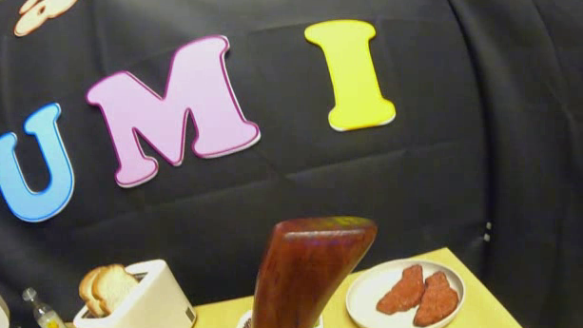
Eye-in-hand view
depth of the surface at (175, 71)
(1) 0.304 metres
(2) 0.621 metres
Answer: (2) 0.621 metres
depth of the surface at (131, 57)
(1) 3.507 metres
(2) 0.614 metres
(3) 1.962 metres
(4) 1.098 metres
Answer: (2) 0.614 metres
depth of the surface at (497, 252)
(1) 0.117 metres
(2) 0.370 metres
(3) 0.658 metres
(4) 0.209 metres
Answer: (3) 0.658 metres
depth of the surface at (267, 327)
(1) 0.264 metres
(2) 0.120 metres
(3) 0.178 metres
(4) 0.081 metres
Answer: (4) 0.081 metres
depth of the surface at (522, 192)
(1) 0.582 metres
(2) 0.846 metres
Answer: (1) 0.582 metres
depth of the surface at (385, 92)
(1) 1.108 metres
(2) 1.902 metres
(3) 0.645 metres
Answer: (3) 0.645 metres
